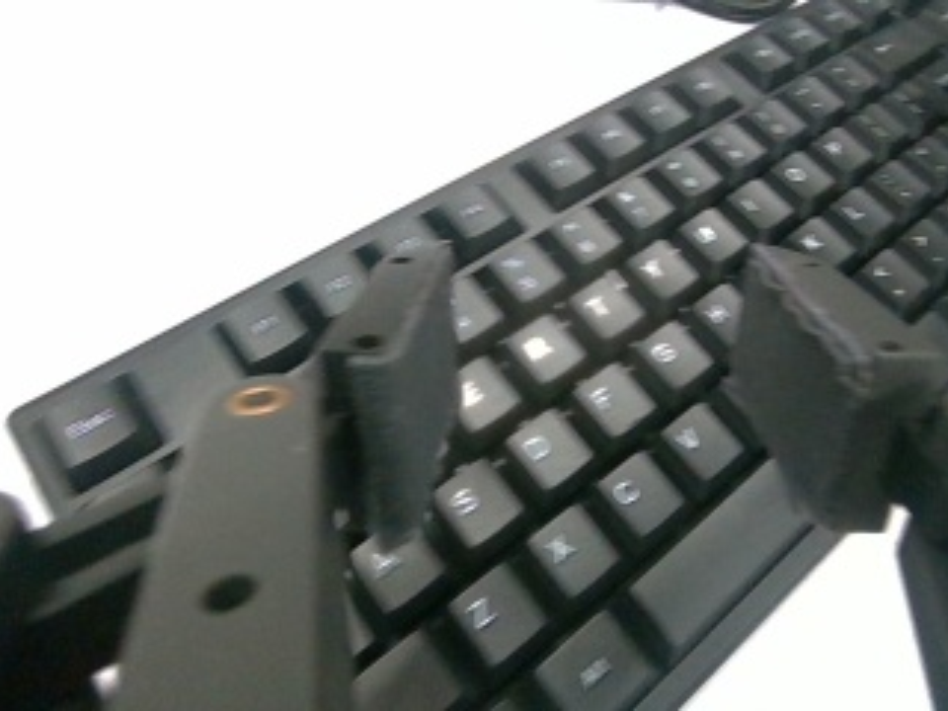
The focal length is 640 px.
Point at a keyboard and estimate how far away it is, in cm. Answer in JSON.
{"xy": [830, 140], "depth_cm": 19.3}
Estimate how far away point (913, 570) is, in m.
0.08
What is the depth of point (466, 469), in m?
0.14
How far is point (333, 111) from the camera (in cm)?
20.8
